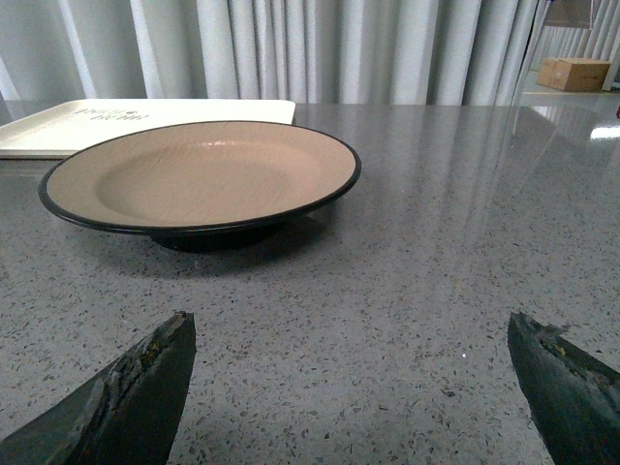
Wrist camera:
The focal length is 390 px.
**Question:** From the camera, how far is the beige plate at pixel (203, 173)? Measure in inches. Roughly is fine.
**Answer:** approximately 13 inches

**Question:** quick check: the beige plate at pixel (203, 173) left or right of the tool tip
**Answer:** left

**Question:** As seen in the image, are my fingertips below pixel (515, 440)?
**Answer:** no

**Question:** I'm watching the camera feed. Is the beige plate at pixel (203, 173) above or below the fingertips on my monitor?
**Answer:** above

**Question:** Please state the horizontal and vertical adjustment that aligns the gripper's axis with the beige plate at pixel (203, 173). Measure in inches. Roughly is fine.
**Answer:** left by 4 inches / down by 2 inches

